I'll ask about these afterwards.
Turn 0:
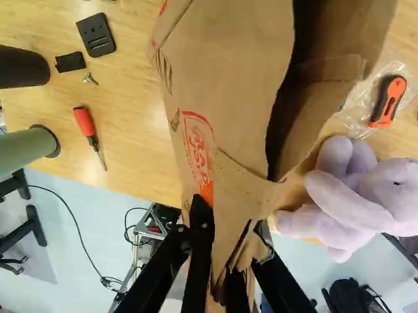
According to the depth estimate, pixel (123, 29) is 0.295 meters from the camera.
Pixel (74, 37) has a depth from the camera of 0.303 meters.
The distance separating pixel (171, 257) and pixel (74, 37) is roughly 0.454 meters.
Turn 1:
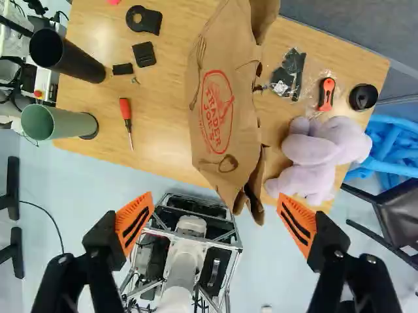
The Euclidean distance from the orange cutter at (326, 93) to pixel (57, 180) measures 1.906 meters.
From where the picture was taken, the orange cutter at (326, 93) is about 0.511 meters away.
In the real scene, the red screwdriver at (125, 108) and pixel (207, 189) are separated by 0.964 meters, point to point.
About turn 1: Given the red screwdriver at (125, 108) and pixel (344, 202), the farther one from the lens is pixel (344, 202).
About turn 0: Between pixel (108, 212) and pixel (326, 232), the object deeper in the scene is pixel (108, 212).
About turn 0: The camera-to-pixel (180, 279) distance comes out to 0.674 meters.
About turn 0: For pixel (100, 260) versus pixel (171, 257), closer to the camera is pixel (171, 257).
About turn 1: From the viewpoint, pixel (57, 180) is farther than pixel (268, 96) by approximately 0.759 meters.
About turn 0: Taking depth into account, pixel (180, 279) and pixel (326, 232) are 0.627 meters apart.
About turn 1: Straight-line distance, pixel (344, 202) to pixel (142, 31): 1.844 meters.
